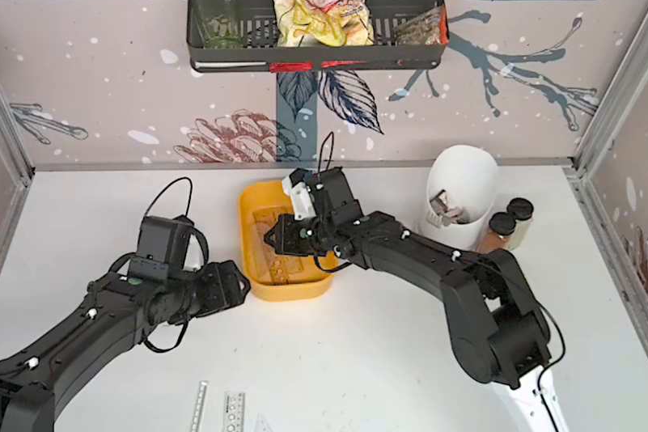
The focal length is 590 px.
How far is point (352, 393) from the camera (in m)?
0.91
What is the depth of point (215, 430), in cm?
88.1
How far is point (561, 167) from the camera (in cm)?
123.7
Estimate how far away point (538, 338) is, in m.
0.65
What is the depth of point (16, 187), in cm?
126.0
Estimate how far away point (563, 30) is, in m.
1.07
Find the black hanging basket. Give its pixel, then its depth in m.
(230, 24), 0.917 m
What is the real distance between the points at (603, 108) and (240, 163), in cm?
74.3
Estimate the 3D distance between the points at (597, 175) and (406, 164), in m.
0.41
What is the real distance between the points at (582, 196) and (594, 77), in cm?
23.8
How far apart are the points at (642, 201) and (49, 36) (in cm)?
113.0
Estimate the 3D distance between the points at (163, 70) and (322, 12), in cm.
36.7
